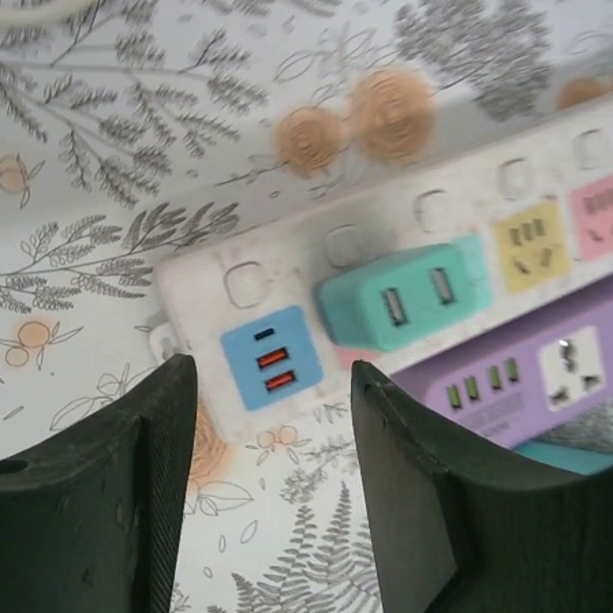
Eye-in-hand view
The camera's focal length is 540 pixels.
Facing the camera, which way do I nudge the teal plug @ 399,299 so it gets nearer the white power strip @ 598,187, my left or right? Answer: Left
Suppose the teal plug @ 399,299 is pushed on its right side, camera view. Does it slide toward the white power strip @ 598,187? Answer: No
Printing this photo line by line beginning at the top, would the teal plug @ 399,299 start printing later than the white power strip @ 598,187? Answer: Yes
